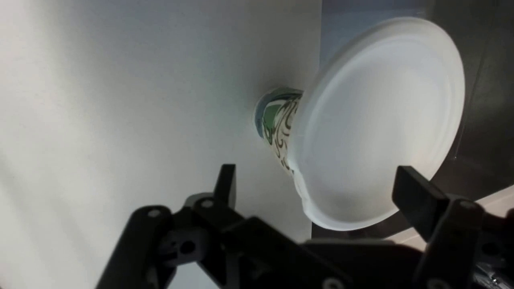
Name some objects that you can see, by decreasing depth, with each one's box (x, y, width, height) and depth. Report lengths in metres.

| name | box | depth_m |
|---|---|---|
| patterned paper cup | [254, 88, 49, 87] | 0.246 |
| white plate | [288, 18, 177, 212] | 0.191 |

